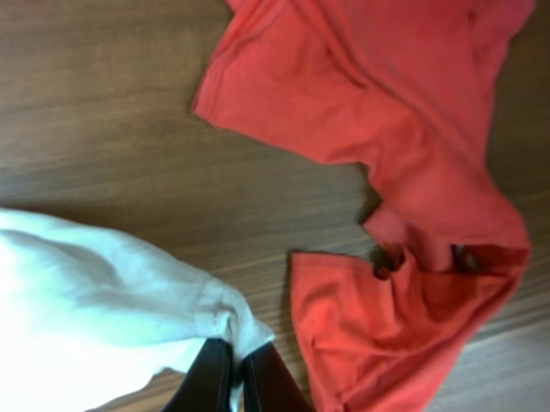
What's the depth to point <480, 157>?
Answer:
372mm
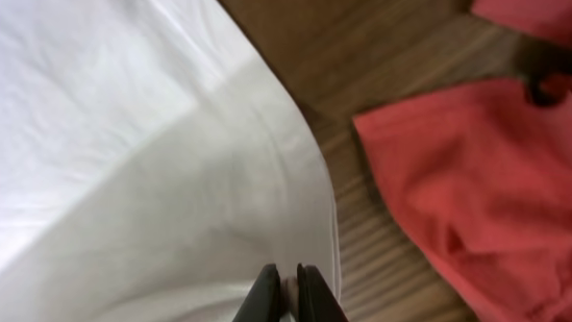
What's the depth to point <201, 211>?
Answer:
209mm
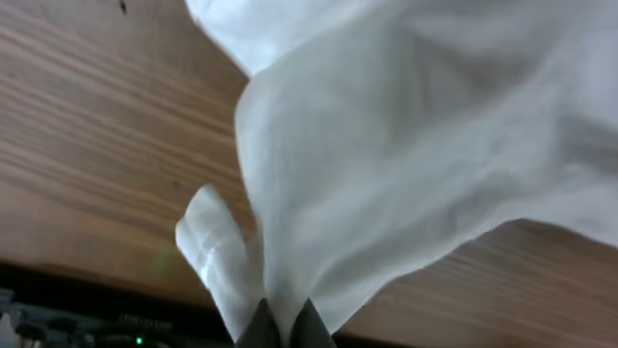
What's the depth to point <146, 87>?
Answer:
151mm
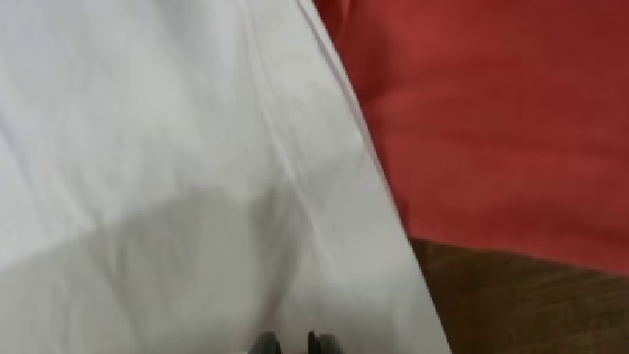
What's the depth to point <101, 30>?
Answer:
184mm
